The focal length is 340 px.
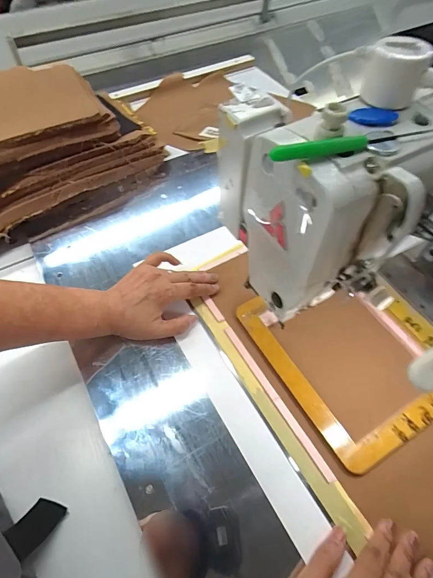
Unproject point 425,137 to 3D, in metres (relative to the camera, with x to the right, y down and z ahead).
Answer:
(0.144, -0.103, 0.239)

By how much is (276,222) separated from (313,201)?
4.4 cm

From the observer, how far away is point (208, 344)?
434 mm

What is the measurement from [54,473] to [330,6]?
1515 millimetres

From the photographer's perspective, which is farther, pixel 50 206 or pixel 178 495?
pixel 50 206

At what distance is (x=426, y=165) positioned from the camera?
9.43 inches

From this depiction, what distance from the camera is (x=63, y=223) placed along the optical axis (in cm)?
58.1

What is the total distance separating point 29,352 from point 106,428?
161mm

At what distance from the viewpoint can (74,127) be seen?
1.790ft

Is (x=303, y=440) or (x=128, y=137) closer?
(x=303, y=440)

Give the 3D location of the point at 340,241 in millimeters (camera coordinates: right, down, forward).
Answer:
(92, -34, 252)

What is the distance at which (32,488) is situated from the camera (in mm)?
352

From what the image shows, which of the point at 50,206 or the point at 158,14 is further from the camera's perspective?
the point at 158,14

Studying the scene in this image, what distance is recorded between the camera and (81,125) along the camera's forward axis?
54.8 cm

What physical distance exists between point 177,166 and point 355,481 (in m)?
0.586

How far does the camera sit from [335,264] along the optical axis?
0.271 metres

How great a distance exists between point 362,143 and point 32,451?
1.450ft

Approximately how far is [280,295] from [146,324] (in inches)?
6.95

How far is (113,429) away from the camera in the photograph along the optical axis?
0.377 metres

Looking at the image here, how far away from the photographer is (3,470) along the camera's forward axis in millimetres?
360

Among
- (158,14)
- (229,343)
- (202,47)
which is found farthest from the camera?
(202,47)

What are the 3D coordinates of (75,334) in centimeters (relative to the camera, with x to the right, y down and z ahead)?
(-16.2, 5.4, 38.9)

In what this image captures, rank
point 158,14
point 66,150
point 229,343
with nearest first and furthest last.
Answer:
point 229,343
point 66,150
point 158,14
